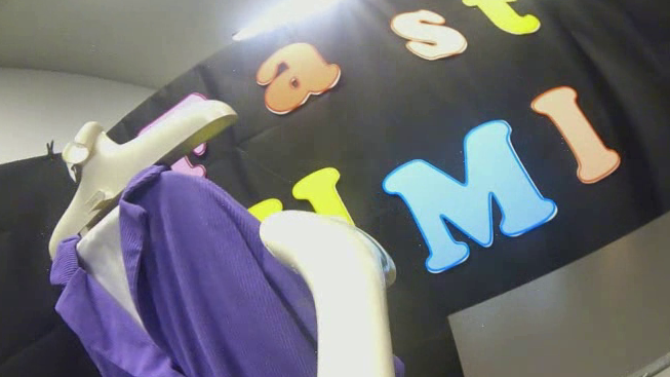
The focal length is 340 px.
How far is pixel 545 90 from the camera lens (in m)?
0.771

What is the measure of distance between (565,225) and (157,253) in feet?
2.805

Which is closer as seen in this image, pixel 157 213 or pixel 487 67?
pixel 157 213

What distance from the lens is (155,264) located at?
12.48 inches

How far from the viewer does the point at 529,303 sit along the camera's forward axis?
421 millimetres

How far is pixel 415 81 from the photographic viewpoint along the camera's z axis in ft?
2.826

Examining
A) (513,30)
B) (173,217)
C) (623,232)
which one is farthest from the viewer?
(513,30)

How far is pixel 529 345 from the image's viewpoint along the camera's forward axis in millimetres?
323

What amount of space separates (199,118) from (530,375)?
1.650ft

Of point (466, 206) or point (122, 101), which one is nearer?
point (466, 206)

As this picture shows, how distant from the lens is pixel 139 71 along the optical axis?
2490mm

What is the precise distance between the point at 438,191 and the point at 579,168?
39.6 cm

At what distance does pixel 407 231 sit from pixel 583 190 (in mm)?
489

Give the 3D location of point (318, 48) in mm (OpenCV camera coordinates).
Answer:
(-55, -491, 940)

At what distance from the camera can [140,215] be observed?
1.025ft

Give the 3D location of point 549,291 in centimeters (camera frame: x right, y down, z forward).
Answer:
(33.5, 16.5, 42.4)

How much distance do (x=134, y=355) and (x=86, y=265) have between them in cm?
15.5

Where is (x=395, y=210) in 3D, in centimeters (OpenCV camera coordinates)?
(14.9, 5.8, 82.3)

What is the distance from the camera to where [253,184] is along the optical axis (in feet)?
2.979

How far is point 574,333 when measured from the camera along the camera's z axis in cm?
29.9

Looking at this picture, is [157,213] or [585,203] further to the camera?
[585,203]

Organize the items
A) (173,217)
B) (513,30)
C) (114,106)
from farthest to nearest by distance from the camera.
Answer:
1. (114,106)
2. (513,30)
3. (173,217)

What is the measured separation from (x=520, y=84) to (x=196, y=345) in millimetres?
972
